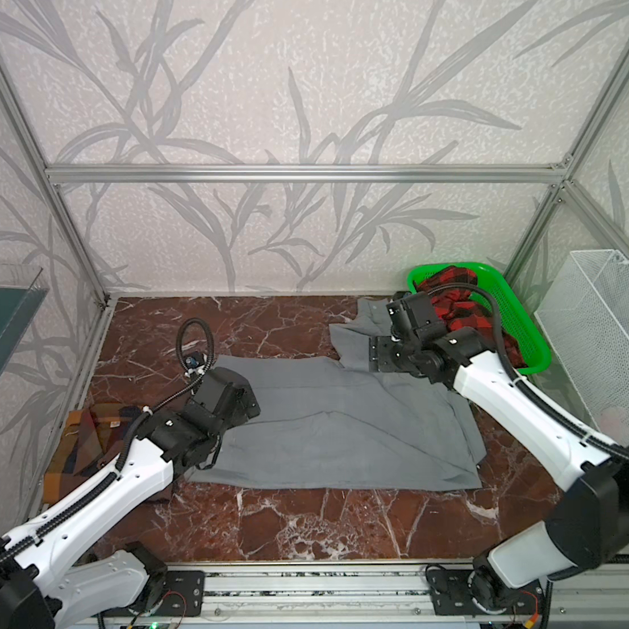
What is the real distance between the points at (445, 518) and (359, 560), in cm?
19.7
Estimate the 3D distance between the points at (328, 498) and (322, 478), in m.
0.042
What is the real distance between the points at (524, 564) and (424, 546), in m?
0.244
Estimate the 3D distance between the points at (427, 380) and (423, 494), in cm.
26.9
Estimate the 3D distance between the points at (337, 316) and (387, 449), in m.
0.422
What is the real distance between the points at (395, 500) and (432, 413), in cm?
22.6
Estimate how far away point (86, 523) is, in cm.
44.9
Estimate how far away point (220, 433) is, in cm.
62.5
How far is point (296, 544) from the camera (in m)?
0.815
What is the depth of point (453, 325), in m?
1.111
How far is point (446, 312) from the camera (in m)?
1.134
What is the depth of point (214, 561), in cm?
79.9
